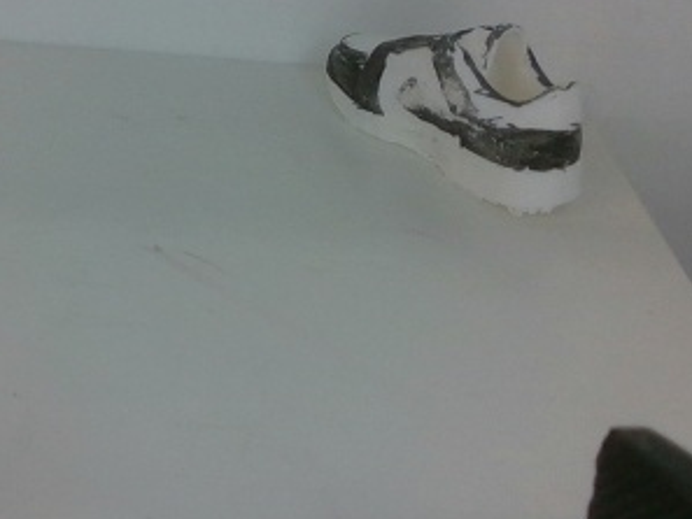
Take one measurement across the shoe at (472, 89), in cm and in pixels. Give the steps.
True size ~ 8.2 cm
Endpoints: (429, 162), (511, 24)
Apparent size = sqrt((511 - 429)**2 + (162 - 24)**2) = 161 px
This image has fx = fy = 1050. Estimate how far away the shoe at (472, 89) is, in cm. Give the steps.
Depth = focal length * true size / apparent size = 1050 * 8.2 / 161 = 53.5 cm
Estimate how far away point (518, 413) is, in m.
0.384
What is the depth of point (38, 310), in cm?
41.2
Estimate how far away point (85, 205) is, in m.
0.485
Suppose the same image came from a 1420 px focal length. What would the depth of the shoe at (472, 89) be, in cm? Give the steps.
Depth = focal length * true size / apparent size = 1420 * 8.2 / 161 = 72.3 cm
